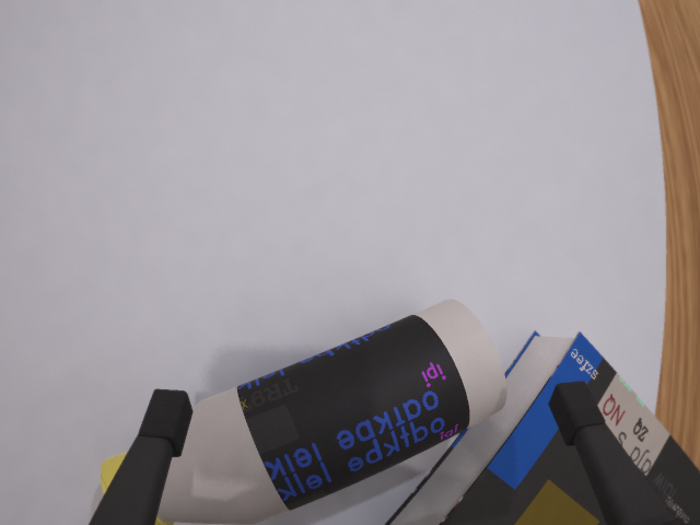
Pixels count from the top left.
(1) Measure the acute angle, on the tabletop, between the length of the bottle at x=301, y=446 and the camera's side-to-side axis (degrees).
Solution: 22°.
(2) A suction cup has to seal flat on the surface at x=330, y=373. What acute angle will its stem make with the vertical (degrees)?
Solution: 52°.
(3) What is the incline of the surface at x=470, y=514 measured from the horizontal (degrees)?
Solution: 0°.
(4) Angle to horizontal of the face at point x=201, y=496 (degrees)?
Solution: 21°.
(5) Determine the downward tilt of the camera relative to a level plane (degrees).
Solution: 77°.
